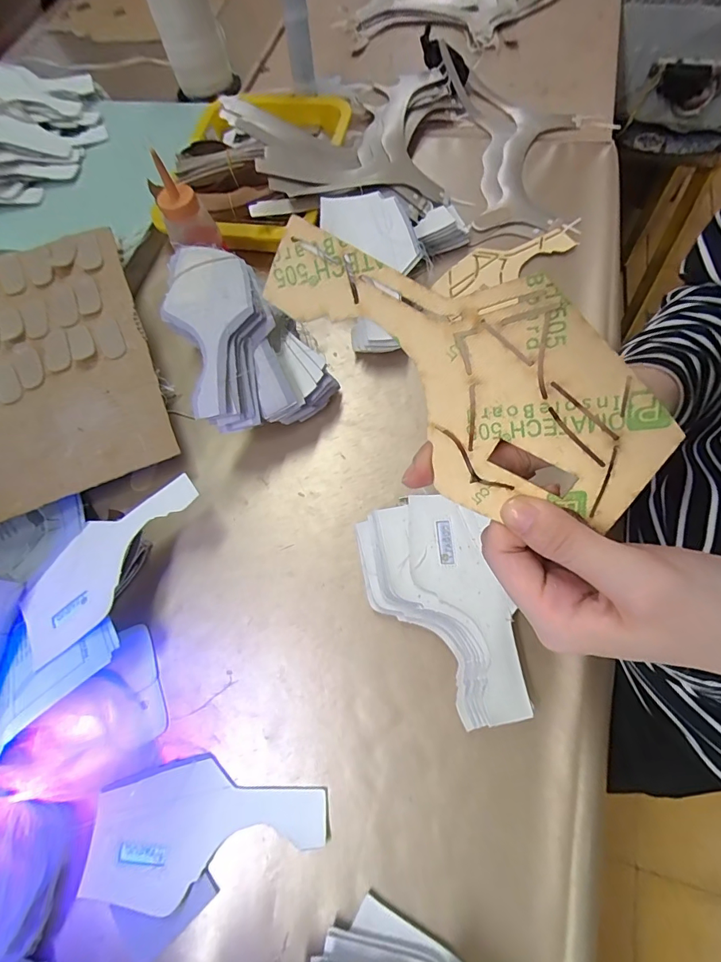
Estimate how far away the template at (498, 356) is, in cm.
16.4
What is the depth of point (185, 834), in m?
0.298
